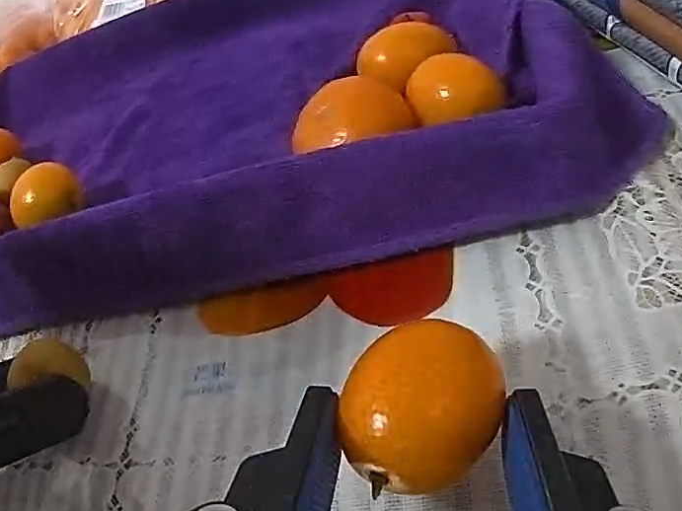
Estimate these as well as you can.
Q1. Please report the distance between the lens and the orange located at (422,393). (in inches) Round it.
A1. 4 inches

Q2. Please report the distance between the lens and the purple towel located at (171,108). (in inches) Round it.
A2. 11 inches

